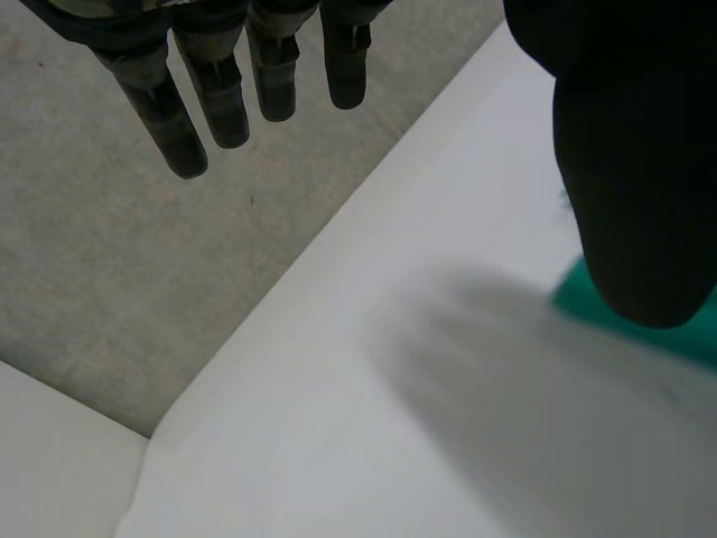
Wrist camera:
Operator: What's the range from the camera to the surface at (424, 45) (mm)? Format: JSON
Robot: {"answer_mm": 609}
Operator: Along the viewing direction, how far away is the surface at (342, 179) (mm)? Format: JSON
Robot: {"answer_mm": 624}
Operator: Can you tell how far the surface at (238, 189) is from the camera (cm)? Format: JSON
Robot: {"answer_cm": 58.8}
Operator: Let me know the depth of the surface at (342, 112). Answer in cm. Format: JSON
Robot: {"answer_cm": 60.0}
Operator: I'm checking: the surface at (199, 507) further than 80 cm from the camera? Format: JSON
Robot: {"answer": false}
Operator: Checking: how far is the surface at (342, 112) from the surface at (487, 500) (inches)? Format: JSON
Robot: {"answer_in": 21.0}
